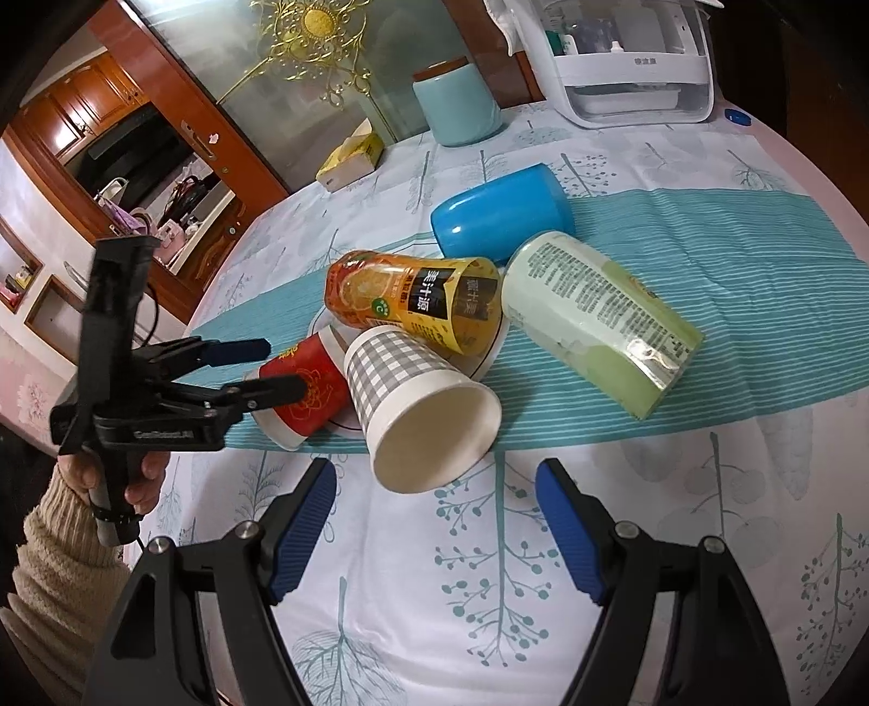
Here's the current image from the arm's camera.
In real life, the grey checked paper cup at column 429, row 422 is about 90 millimetres long.
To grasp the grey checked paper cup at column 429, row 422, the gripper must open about 61 millimetres.
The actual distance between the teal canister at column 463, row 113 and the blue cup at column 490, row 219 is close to 295 millimetres.
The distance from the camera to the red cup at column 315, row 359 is 215 millimetres.
